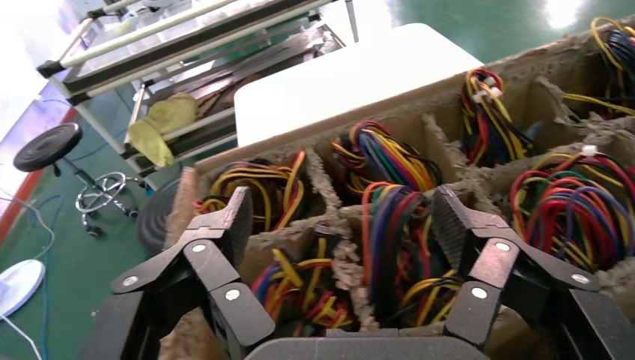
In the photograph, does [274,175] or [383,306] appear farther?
[274,175]

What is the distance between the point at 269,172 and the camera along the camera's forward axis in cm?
24.8

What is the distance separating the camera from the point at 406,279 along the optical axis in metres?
0.179

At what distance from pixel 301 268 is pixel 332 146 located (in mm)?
120

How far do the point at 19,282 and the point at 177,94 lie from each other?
1339 mm

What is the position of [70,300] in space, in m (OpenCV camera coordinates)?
(-1.220, 0.570, 1.578)

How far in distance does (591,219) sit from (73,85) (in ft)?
4.666

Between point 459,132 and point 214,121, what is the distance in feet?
4.268

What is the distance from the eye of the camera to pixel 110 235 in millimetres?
1812

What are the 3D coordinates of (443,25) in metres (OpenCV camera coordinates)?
(0.911, -1.165, 2.386)

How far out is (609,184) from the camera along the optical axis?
16.1 cm

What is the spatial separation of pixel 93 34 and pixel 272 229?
157.0cm

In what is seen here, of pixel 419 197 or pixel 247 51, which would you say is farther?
pixel 247 51

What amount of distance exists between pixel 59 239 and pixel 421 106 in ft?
7.668

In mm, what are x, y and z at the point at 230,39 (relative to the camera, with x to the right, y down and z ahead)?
(-317, -510, 1150)

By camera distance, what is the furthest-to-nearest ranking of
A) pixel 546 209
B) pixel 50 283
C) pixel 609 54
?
pixel 50 283
pixel 609 54
pixel 546 209

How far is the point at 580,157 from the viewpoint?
0.525ft

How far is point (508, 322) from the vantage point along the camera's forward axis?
0.153 m

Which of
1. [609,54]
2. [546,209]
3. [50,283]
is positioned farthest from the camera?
[50,283]

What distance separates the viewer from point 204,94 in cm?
165.4

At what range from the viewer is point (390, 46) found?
0.884 m

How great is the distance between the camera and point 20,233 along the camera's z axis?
80.72 inches

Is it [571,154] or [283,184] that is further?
[283,184]
